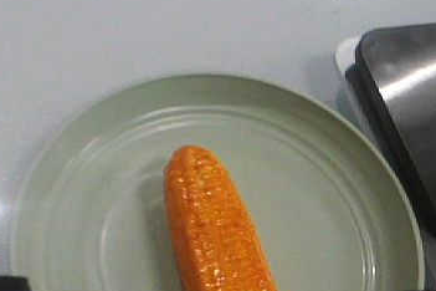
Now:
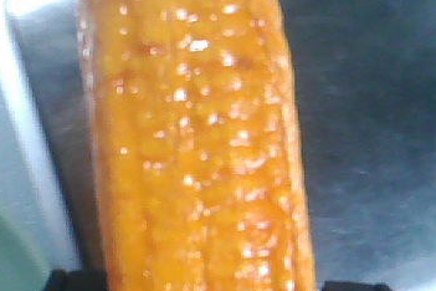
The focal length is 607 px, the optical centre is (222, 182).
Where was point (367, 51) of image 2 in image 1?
out of view
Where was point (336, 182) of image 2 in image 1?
out of view
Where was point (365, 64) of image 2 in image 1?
out of view
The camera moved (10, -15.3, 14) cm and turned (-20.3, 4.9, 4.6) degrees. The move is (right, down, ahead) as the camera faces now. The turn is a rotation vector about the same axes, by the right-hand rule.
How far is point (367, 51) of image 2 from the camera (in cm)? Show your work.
Match in image 1: out of view, so can't triangulate
Estimated depth: about 19.1 cm
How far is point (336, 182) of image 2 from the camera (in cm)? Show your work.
Match in image 1: out of view, so can't triangulate
Estimated depth: about 18.0 cm
